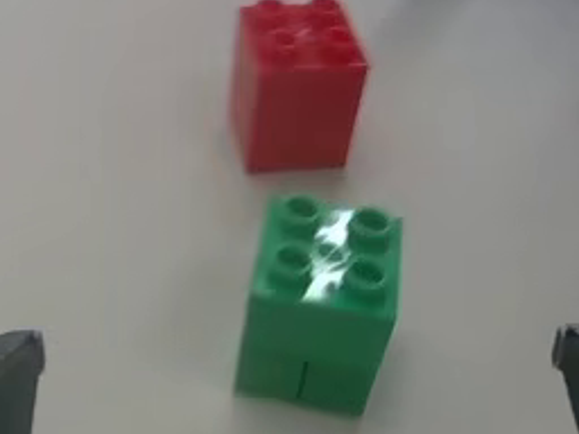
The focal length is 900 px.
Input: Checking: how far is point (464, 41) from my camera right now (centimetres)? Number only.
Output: 31.3
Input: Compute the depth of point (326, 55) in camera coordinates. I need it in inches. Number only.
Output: 9.3
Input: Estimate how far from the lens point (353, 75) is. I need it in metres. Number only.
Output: 0.234
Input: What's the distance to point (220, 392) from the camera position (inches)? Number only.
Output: 7.8
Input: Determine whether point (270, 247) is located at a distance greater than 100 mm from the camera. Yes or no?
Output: yes
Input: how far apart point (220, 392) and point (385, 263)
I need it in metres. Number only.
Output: 0.048
